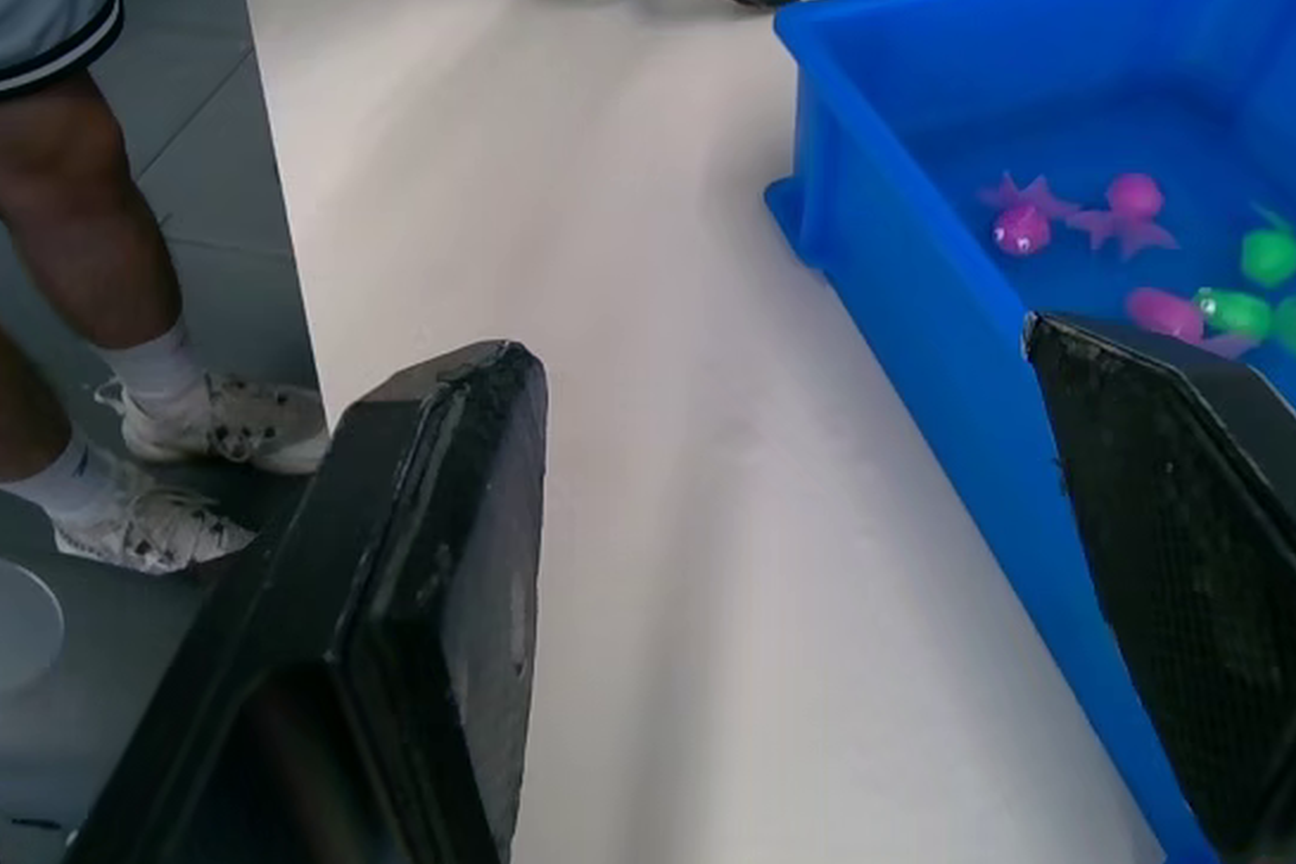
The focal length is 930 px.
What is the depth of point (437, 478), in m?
0.065
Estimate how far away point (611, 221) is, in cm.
35.3
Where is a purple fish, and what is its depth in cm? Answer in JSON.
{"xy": [1019, 231], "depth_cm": 31.0}
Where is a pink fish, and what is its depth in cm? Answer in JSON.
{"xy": [1135, 200], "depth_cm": 31.9}
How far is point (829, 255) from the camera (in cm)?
31.4
